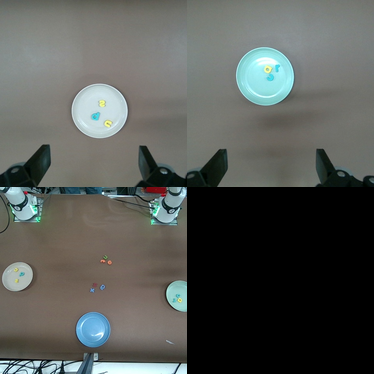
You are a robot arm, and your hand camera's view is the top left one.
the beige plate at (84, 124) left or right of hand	left
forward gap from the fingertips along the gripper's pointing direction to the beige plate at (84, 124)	383 mm
